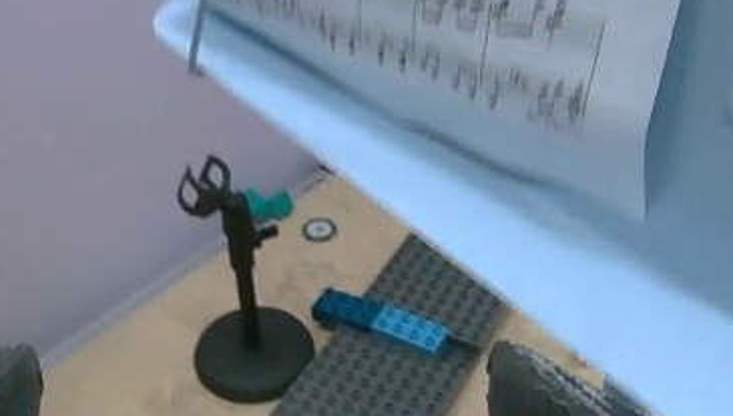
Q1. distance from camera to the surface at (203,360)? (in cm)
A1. Estimated at 80.3 cm.

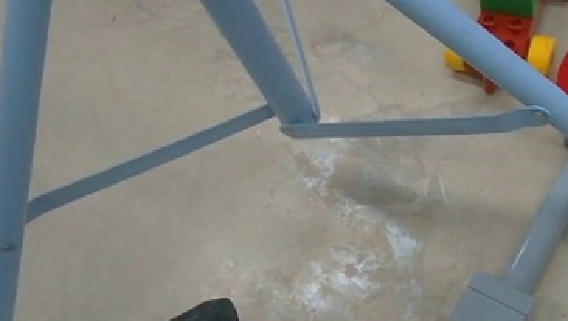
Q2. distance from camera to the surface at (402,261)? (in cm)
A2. Estimated at 35.8 cm.

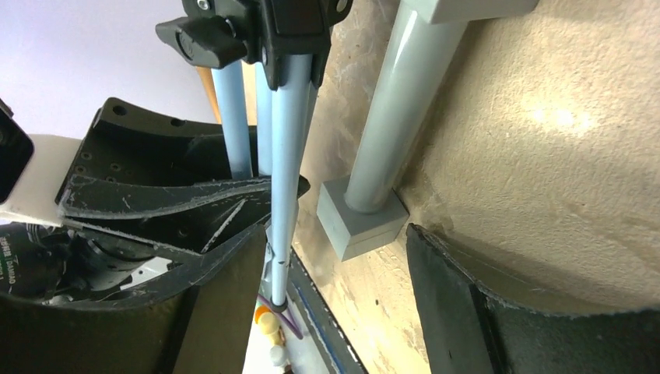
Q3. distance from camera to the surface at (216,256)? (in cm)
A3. Estimated at 10.6 cm.

